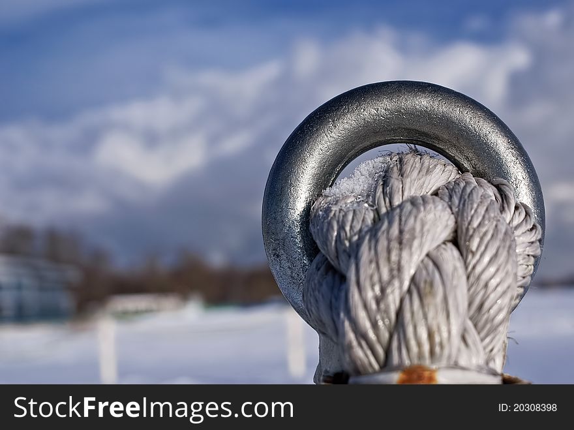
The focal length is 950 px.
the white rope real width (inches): 2.9
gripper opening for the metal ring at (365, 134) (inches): 3.8
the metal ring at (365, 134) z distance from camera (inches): 14.3
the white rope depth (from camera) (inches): 11.1
